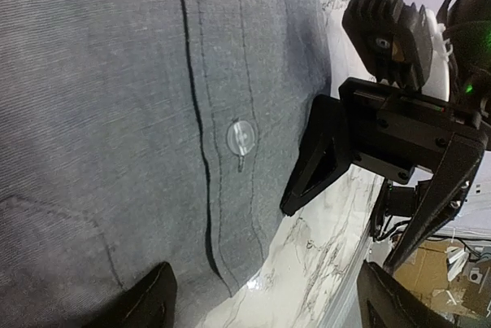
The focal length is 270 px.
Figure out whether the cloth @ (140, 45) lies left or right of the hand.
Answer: left
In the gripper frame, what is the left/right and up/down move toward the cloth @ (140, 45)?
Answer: left by 0.042 m; up by 0.081 m
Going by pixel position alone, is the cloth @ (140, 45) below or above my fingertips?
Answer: above
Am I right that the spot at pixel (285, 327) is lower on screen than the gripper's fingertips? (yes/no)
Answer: yes
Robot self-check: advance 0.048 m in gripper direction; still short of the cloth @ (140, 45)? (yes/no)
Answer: no
